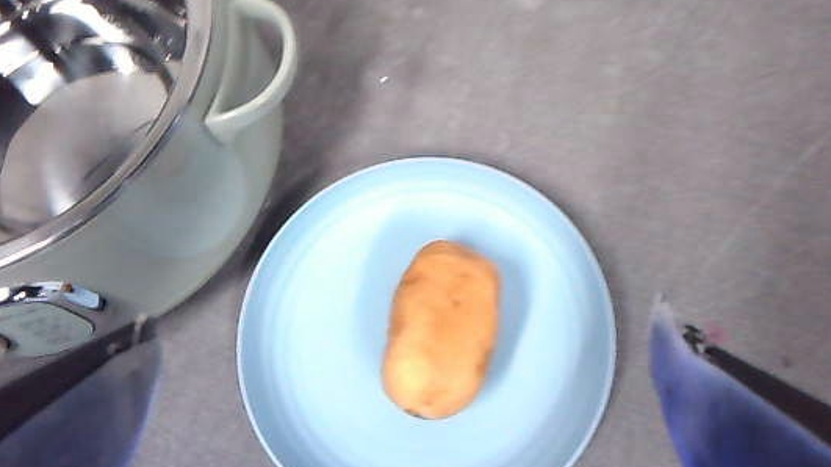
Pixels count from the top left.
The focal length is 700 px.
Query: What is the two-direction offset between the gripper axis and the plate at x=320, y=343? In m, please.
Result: Left by 0.050 meters, down by 0.146 meters
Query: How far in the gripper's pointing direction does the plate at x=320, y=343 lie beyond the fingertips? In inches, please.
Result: About 8.9 inches
